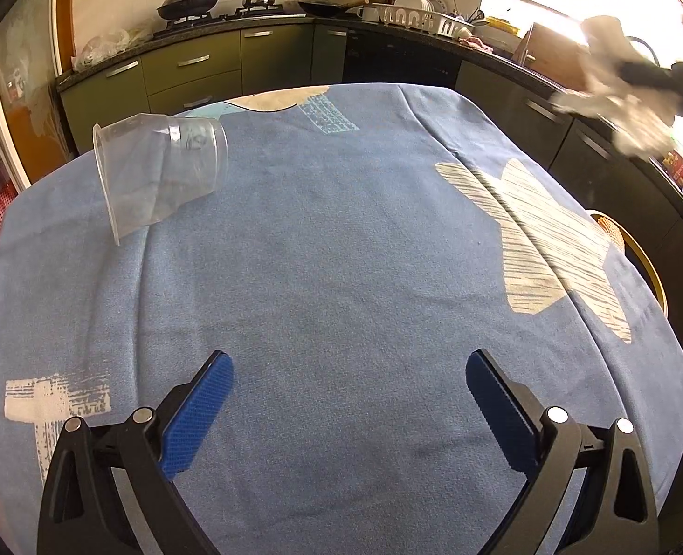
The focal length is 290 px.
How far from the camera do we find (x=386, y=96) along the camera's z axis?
288 mm

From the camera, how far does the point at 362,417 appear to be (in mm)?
109

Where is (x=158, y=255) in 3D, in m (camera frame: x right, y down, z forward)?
(-0.108, -0.013, 0.145)

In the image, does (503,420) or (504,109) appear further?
(504,109)

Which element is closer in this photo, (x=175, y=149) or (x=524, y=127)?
(x=175, y=149)

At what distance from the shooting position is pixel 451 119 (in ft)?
0.975

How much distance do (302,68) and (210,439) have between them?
1.624 m

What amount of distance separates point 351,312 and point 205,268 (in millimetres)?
81

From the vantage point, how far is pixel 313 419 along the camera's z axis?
0.106 meters

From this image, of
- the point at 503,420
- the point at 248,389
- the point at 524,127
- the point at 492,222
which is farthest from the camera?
the point at 524,127

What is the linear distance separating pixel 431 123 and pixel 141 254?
1.009 feet

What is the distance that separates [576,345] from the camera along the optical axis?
134 millimetres

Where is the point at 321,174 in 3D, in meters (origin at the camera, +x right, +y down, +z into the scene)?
(-0.015, -0.075, 0.201)

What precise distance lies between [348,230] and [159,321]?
11.8 centimetres

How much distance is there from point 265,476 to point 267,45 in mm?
1542

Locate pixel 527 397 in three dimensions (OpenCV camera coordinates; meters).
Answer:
(0.058, 0.038, 0.071)

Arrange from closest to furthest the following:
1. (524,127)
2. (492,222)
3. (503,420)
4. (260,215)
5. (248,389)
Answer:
(503,420) < (248,389) < (260,215) < (492,222) < (524,127)

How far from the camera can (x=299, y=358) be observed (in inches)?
4.80

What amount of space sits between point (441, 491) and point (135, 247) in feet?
0.685

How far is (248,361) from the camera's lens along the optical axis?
11.8 cm

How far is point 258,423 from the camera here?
0.336 ft

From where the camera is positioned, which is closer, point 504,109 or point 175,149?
point 175,149

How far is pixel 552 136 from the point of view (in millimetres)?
568
